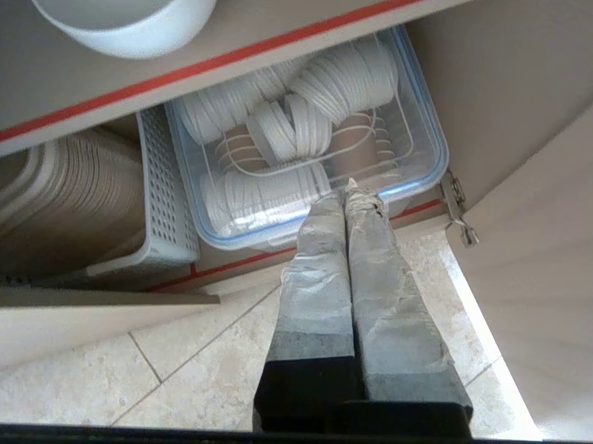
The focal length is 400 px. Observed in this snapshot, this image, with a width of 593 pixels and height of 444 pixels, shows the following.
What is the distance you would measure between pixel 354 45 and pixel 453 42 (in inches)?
5.52

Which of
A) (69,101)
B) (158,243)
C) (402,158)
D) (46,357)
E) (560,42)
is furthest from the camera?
(46,357)

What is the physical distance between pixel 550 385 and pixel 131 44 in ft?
1.805

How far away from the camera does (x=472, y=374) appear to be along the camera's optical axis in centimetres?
66.0

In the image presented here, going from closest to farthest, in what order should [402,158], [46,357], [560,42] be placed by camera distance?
[560,42] < [402,158] < [46,357]

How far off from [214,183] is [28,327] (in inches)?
9.47

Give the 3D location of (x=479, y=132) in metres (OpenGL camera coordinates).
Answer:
(0.190, 0.093, -0.403)

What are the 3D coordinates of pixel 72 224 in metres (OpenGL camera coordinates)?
(-0.267, -0.003, -0.484)

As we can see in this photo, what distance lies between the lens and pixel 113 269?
50.5cm

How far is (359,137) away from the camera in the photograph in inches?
20.24

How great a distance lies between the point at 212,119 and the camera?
524 mm

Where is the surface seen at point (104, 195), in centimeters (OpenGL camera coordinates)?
(-23.0, 3.2, -48.6)

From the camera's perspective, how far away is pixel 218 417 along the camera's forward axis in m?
0.724

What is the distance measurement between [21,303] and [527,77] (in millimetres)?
407

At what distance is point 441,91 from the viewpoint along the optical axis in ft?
1.533

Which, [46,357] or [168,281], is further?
[46,357]

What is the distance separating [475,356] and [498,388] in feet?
0.200

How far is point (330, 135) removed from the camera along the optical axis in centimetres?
51.4

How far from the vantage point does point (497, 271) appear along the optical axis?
485 millimetres

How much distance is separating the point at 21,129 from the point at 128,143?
0.253m

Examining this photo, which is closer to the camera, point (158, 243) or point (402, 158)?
point (402, 158)

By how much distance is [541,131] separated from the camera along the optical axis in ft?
0.948

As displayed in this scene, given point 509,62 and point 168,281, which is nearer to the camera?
point 509,62
